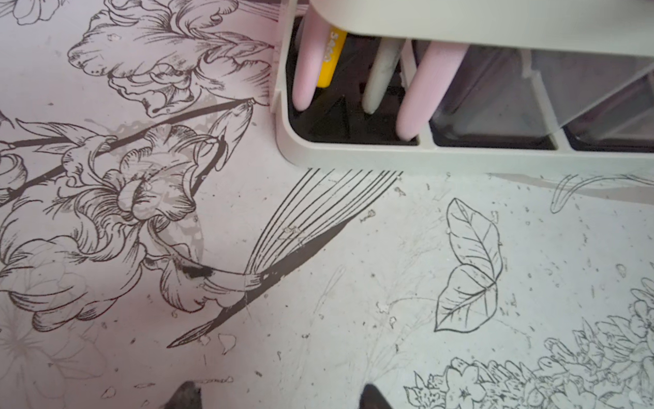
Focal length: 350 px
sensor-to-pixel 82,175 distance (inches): 5.8
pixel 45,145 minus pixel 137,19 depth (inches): -1.4
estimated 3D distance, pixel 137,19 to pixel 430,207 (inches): 7.4
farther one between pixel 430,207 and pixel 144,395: pixel 430,207
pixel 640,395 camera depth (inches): 7.2
